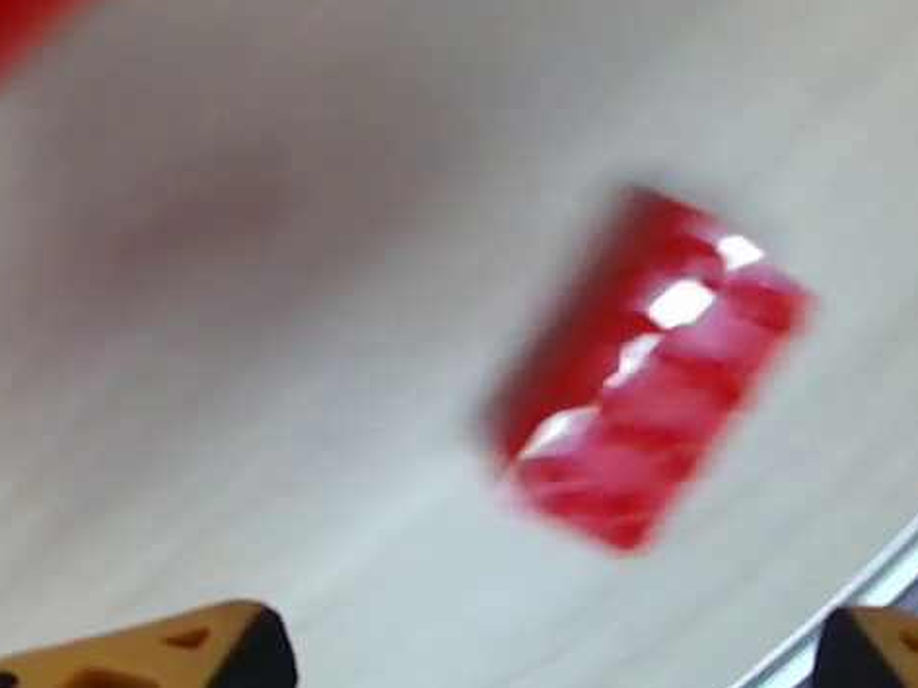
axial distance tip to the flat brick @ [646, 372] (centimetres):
5.9
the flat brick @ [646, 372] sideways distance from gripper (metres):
0.016 right
